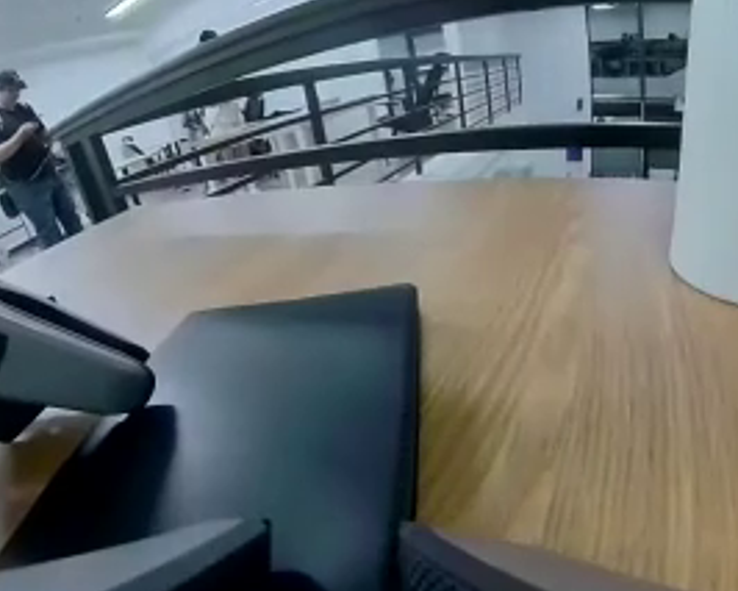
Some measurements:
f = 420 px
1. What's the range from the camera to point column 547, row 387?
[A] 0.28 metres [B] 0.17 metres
B
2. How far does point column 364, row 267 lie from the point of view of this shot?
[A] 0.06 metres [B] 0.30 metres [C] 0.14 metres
B
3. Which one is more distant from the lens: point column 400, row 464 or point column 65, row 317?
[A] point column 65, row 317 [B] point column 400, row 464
A
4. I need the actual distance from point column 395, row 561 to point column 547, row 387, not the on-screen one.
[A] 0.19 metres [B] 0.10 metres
B
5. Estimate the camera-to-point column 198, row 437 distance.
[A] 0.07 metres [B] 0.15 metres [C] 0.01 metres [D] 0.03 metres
B
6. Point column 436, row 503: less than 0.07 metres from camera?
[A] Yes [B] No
B
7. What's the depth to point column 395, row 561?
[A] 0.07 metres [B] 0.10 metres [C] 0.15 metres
B
